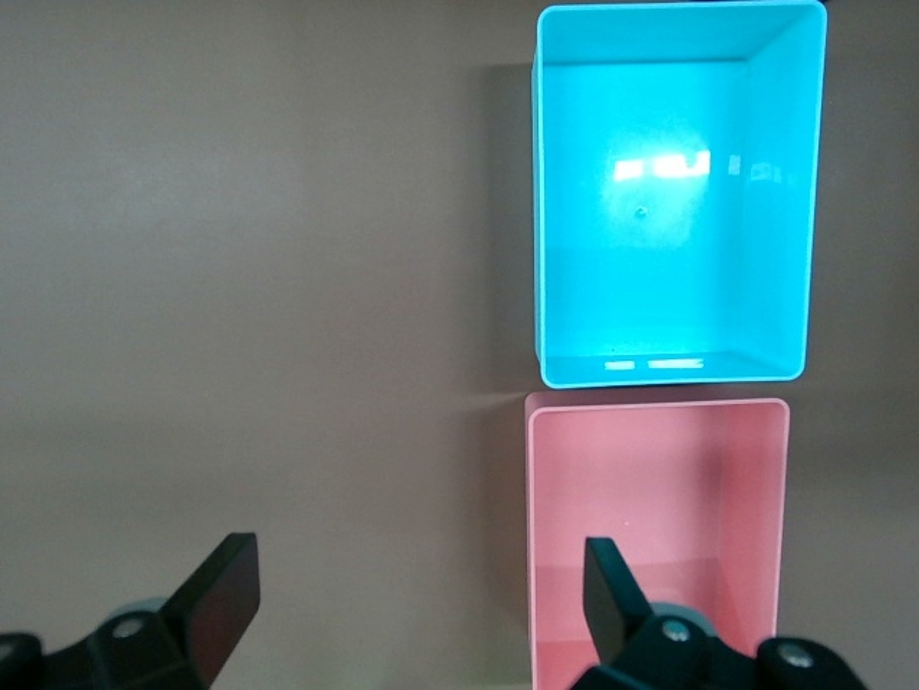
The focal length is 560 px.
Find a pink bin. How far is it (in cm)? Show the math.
Pixel: (671, 477)
Edges: (529, 540), (780, 540)
Span in pixels = 780 − 529 = 251 px
True span ≈ 25.3 cm
Distance = focal length × true span / span in pixels = 560 × 25.3 / 251 = 56.4 cm
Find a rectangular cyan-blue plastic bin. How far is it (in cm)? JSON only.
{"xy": [678, 111], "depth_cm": 56.0}
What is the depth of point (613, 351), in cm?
59.6
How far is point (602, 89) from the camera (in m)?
0.556
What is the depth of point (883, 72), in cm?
55.4
